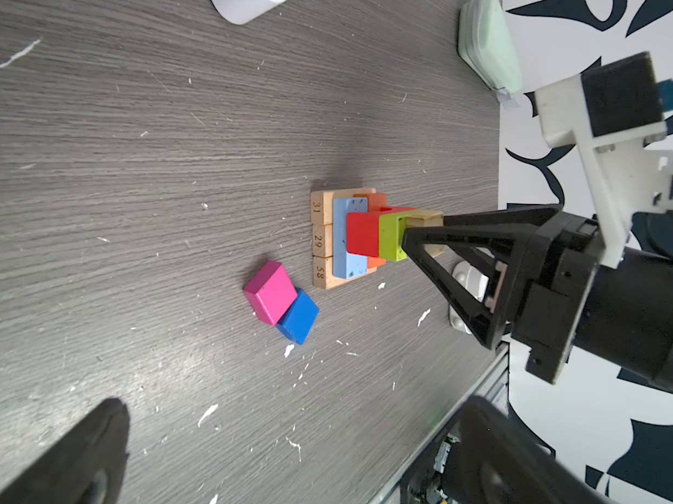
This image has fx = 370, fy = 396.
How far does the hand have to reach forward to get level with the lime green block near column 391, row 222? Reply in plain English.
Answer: Around 16.7 cm forward.
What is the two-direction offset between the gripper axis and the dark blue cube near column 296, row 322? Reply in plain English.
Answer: In gripper coordinates, pointing the fingers straight at the dark blue cube near column 296, row 322 calls for a shift of 0.9 cm right and 10.3 cm down.
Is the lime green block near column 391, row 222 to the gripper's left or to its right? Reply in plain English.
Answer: The lime green block near column 391, row 222? right.
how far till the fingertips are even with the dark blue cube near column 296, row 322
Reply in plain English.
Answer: 14.7 cm ahead.
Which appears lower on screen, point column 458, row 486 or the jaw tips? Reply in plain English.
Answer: In the shot, point column 458, row 486 appears lower than the jaw tips.
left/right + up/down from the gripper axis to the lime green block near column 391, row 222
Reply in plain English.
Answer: It's 7.6 cm right and 3.5 cm down in the gripper's frame.
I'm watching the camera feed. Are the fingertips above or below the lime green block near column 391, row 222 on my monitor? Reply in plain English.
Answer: The fingertips appear below the lime green block near column 391, row 222 in the photo.
